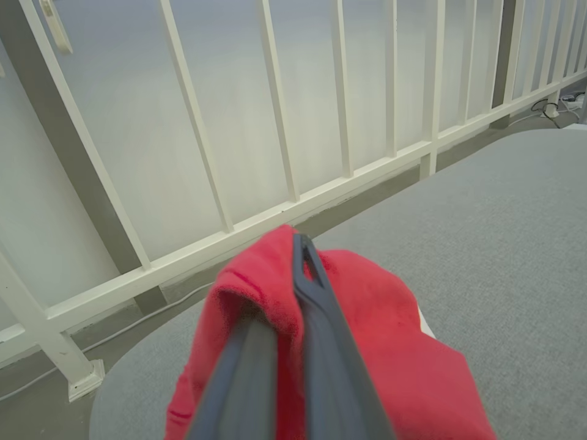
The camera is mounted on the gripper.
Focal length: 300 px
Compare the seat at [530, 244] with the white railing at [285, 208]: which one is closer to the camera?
The seat.
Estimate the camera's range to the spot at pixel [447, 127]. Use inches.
45.7 in.
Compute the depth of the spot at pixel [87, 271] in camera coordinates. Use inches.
29.0 in.
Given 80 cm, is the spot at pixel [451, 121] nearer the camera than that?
No.
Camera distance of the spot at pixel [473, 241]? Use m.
0.348 m.
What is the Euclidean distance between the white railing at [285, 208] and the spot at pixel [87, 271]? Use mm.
533 mm.
